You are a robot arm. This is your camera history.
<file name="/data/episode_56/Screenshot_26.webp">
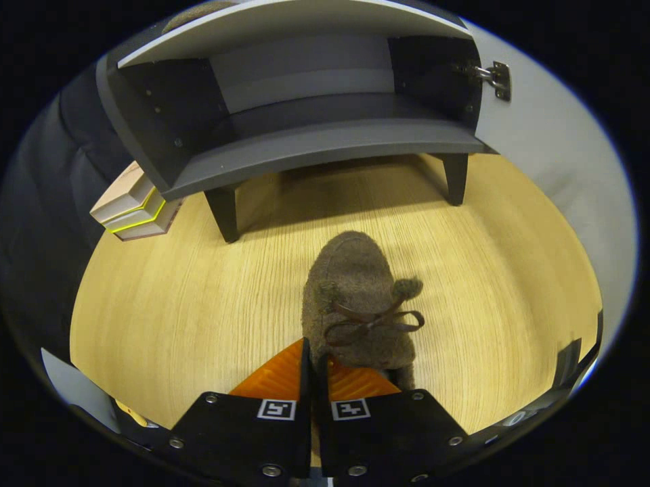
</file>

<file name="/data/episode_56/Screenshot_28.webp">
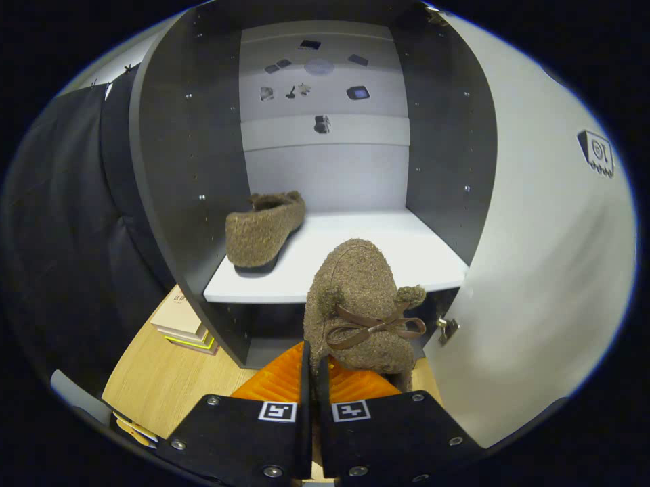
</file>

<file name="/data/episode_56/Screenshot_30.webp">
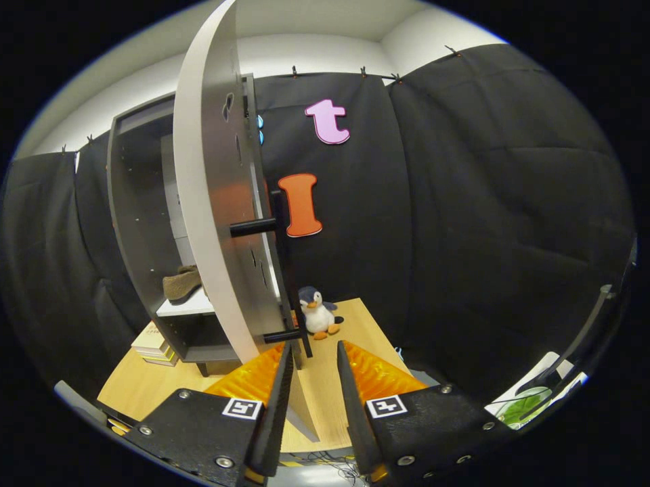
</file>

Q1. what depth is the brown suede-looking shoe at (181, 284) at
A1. Approximately 19.2 in

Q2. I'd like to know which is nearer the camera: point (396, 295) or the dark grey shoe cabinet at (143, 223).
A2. The dark grey shoe cabinet at (143, 223)

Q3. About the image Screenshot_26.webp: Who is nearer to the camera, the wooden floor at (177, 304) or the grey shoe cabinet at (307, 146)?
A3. The grey shoe cabinet

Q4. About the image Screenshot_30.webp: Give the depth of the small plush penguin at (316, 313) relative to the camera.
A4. Approximately 28.2 in

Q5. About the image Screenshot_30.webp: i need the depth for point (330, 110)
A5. Approximately 30.4 in

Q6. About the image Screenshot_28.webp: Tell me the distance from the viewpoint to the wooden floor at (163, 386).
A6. Approximately 12.3 in

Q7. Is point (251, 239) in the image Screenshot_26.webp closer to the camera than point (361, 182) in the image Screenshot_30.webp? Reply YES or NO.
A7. YES

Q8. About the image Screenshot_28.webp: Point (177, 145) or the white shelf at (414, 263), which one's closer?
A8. Point (177, 145)

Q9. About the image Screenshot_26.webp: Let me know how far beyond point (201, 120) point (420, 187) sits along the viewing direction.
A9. Approximately 3.3 in

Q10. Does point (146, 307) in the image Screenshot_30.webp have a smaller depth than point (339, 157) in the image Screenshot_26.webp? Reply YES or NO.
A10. NO

